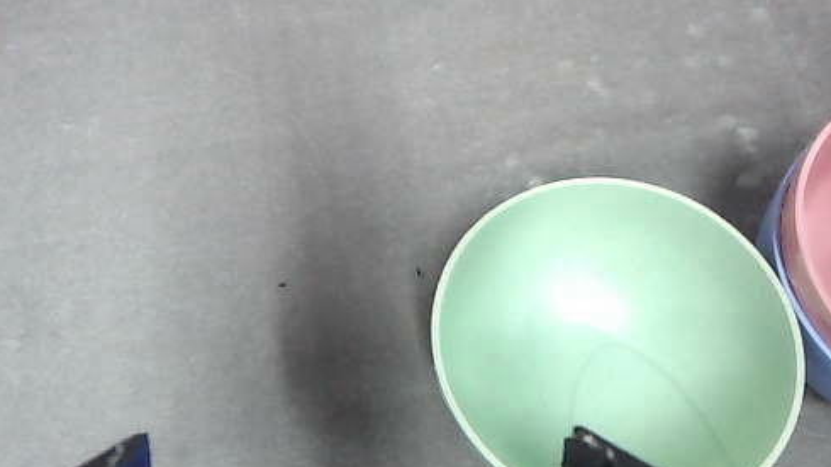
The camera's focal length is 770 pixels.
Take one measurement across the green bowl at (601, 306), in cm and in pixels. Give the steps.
Actual size ≈ 14.8 cm
Opposite edges: (433, 349), (797, 334)
Size in the image = √((797 - 433)² + (349 - 334)²) = 364 px
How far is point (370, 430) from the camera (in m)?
0.38
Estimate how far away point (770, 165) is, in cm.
43.3
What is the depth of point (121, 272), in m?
0.42
